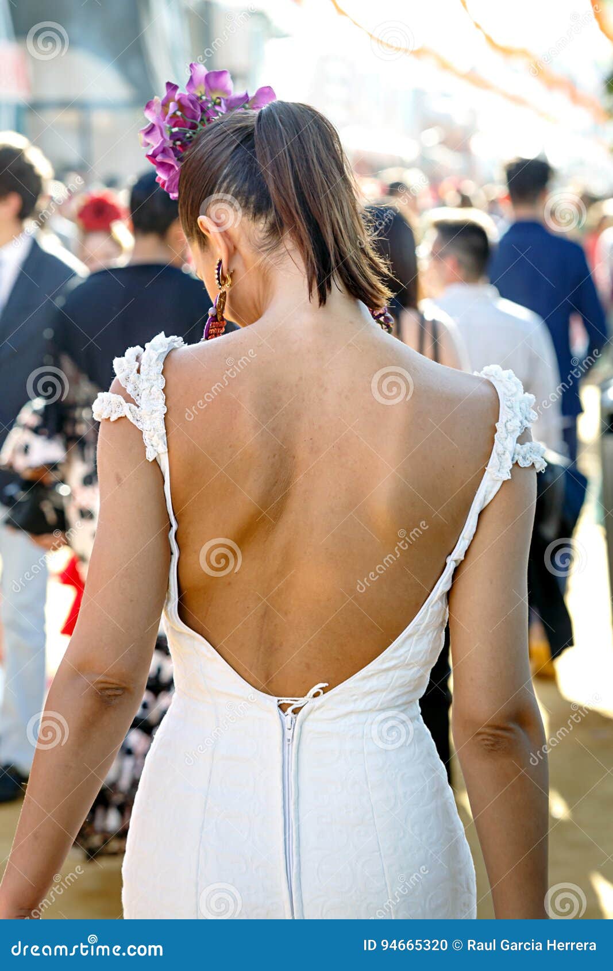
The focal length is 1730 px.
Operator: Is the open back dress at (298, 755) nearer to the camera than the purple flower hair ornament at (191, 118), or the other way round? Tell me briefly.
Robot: The open back dress.
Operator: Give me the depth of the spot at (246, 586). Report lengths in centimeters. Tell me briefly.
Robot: Somewhere near 156cm.
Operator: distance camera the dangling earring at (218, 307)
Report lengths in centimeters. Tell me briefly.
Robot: Maybe 162cm.
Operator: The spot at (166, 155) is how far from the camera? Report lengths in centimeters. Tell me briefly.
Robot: I'd estimate 185cm.
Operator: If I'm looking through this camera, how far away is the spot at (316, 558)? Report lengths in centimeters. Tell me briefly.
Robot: 156cm.
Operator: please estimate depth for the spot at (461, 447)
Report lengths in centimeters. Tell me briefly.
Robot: The spot at (461, 447) sits about 158cm away.
